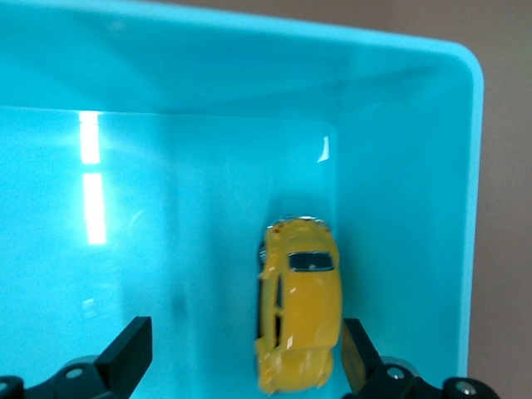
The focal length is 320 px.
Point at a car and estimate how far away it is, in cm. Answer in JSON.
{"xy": [301, 320], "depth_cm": 17.3}
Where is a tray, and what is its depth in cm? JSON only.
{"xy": [399, 165], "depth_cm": 14.7}
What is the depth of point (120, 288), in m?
0.184
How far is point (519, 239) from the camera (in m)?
0.255
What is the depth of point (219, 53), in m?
0.111
